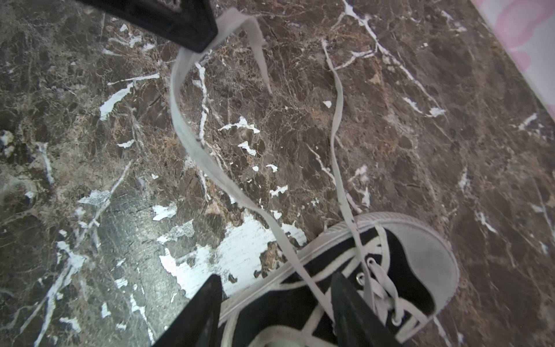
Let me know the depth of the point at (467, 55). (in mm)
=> Approx. 274 millimeters.
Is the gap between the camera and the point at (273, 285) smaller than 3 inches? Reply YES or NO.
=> NO.
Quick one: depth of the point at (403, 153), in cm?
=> Approx. 23.1 centimeters.
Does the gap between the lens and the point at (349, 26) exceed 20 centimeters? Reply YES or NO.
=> YES.
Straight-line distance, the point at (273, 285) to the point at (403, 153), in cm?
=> Approx. 20.2 centimeters.
